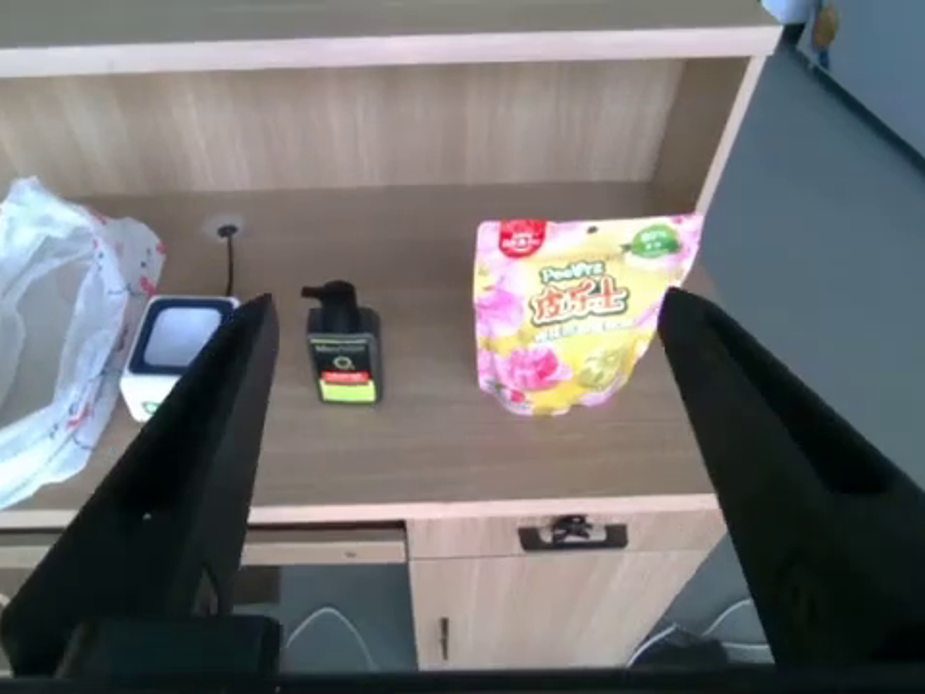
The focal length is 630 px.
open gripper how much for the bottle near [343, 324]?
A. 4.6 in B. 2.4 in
B.
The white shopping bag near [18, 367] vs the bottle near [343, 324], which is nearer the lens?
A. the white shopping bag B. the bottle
B.
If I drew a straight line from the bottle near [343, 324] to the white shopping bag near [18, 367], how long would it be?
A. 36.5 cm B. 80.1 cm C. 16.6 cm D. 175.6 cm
A.
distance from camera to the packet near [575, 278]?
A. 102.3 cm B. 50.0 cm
B.
